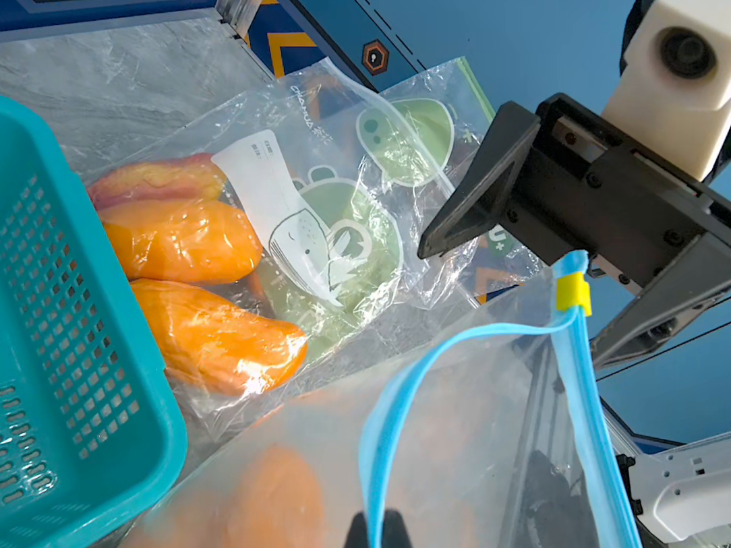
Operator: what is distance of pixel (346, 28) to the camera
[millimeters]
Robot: 689 mm
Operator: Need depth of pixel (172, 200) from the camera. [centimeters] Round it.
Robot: 37 cm
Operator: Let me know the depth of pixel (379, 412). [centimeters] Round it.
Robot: 8 cm
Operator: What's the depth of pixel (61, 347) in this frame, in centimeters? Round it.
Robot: 31 cm
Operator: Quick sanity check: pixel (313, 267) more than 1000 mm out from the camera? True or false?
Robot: false
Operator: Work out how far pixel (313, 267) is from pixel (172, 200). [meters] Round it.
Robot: 0.13 m
